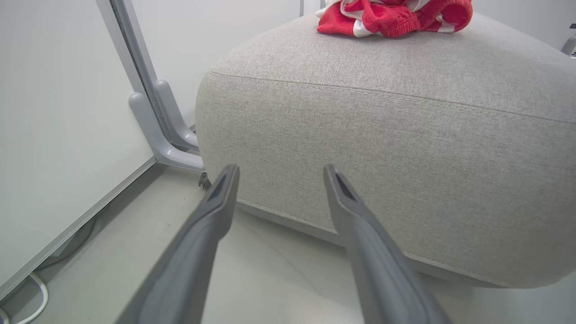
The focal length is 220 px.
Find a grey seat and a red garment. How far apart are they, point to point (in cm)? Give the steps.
Grey seat: at (437, 111), depth ≈ 20.8 cm
Red garment: at (358, 18), depth ≈ 27.8 cm
Difference across the image ≈ 14.4 cm
Depth difference = 27.8 - 20.8 = 7.0 cm
Distance = √(difference across the image² + depth difference²) = √(14.4² + 7.0²) = 16.0 cm
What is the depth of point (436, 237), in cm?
25.9
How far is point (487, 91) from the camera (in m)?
0.201
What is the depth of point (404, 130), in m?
0.218
